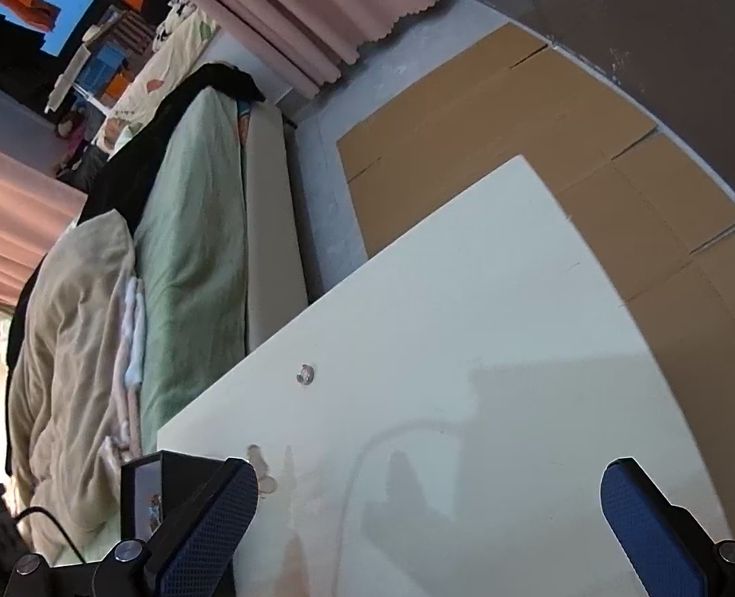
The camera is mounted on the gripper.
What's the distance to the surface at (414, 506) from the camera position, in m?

Around 0.188 m.

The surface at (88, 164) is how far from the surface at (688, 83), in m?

Around 2.074 m.

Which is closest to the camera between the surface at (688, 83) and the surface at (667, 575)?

It's the surface at (667, 575).

